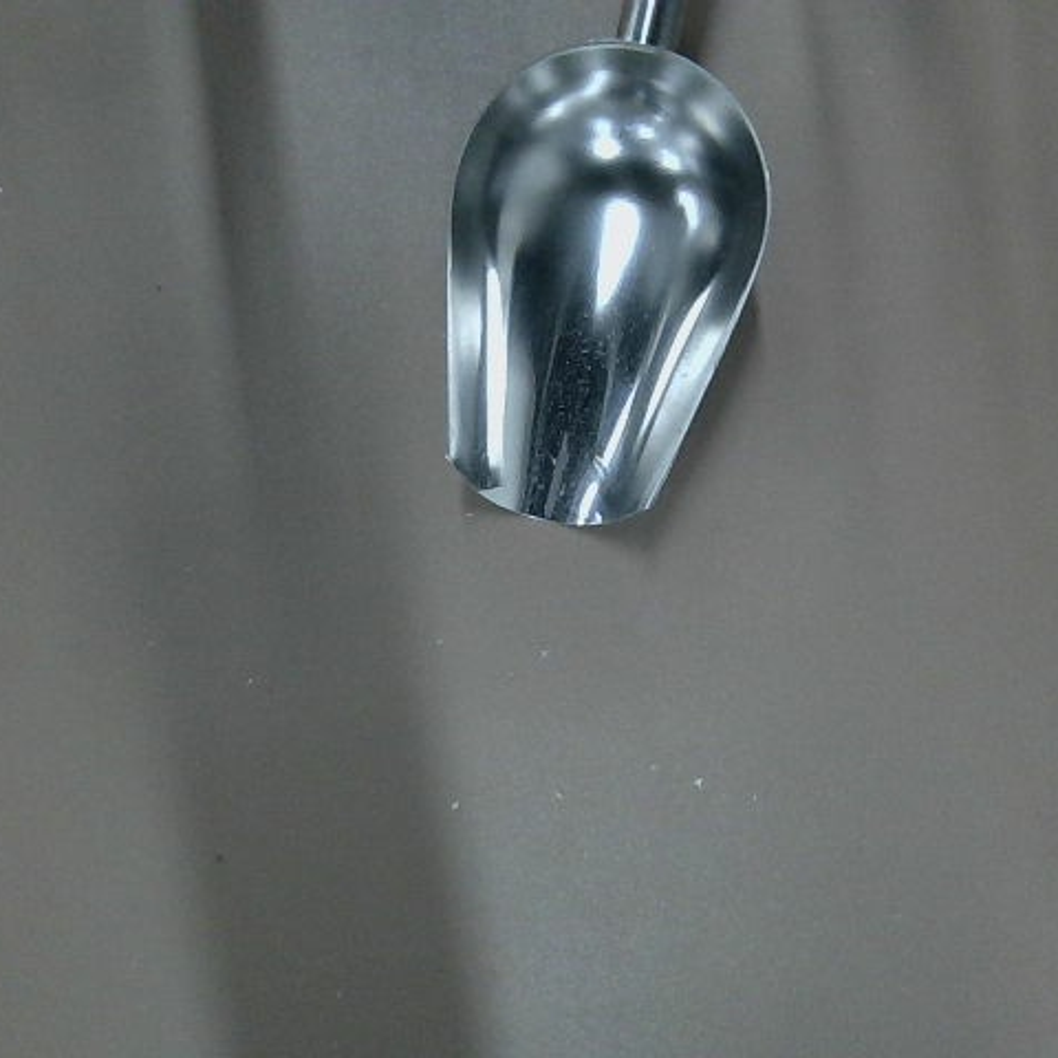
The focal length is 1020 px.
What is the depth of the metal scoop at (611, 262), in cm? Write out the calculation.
Actual size ≈ 9.9 cm
Edge pixels: (447, 255), (760, 269)
Size in pixels = √((760 − 447)² + (269 − 255)²) = 313 px
Depth = focal length × actual size ÷ size in pixels = 1020 × 9.9 ÷ 313 = 32.3 cm
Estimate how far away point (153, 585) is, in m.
0.352
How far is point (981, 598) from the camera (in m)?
0.351
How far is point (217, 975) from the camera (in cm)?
35.4
